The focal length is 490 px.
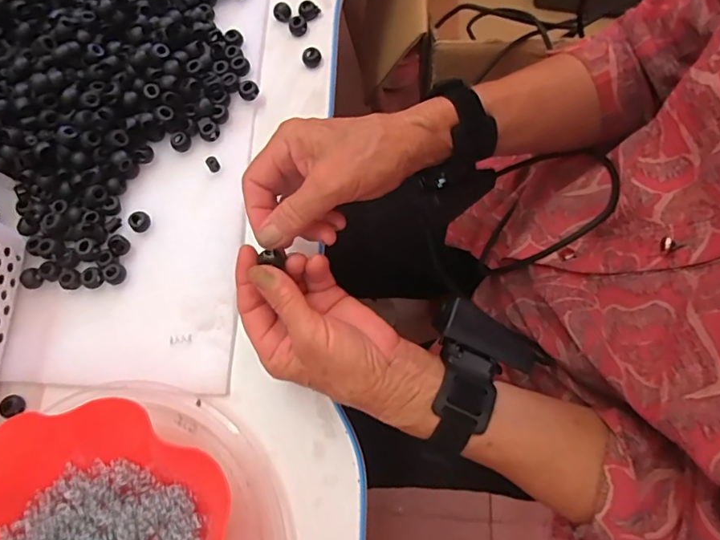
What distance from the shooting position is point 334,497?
1.187 feet

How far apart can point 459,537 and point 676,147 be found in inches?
42.43

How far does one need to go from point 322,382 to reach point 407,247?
0.878 ft

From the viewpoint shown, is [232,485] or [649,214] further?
[232,485]

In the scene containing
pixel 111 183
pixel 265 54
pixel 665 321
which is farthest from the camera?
pixel 265 54

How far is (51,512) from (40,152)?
284 mm

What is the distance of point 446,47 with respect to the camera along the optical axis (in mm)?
503

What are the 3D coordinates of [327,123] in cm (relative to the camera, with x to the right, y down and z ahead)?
(-2.2, -9.6, 31.4)

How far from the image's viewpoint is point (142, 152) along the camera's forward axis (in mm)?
417

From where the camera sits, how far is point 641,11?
35.2 cm

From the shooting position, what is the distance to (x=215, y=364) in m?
0.383

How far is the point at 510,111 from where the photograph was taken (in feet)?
1.144

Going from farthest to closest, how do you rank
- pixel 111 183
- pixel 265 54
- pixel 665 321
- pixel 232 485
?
pixel 265 54 > pixel 111 183 > pixel 232 485 > pixel 665 321

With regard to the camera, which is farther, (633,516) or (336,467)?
(336,467)

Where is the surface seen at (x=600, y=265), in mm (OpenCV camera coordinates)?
(168, -4, 359)

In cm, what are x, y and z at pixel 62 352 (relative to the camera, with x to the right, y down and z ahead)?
(-24.2, 6.7, 38.6)

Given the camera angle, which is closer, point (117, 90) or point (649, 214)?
point (649, 214)

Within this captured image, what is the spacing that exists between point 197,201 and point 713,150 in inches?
14.17

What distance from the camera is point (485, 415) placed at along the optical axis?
1.070 ft

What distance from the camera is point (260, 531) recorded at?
353 mm

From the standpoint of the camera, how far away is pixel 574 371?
39.4 centimetres

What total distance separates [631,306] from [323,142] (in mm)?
223

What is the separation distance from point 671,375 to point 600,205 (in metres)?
0.155
